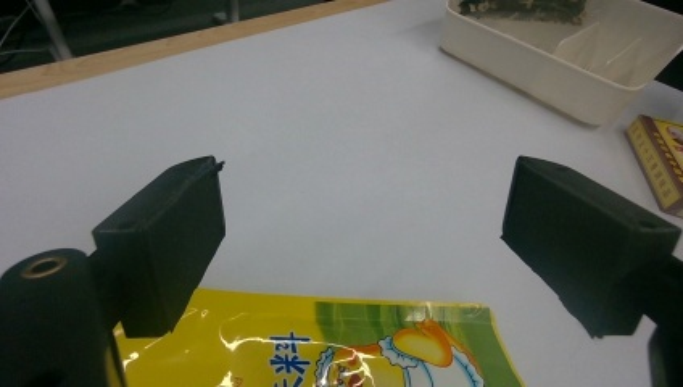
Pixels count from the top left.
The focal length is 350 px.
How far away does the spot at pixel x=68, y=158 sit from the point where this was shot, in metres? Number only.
0.241

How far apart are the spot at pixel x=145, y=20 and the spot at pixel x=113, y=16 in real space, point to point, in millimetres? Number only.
143

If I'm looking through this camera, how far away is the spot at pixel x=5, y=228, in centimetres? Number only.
20.0

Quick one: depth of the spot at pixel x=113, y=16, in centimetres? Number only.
170.0

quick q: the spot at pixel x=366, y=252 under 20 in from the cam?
Yes

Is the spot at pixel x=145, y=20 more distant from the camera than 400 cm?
No

